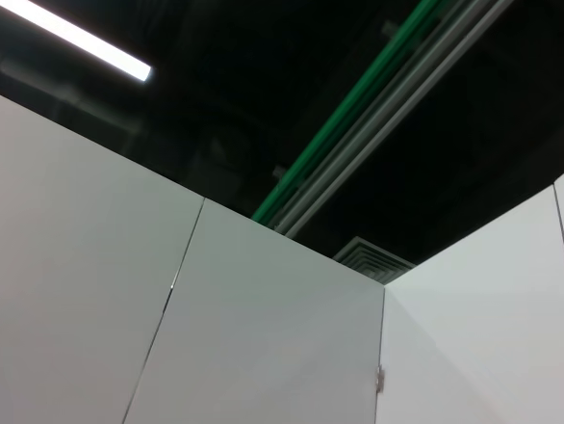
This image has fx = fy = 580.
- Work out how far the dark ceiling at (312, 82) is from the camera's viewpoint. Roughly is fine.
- About 2.6 m
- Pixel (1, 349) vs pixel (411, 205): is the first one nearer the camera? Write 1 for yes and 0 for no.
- 1
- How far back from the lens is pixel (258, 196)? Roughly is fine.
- About 3.1 m
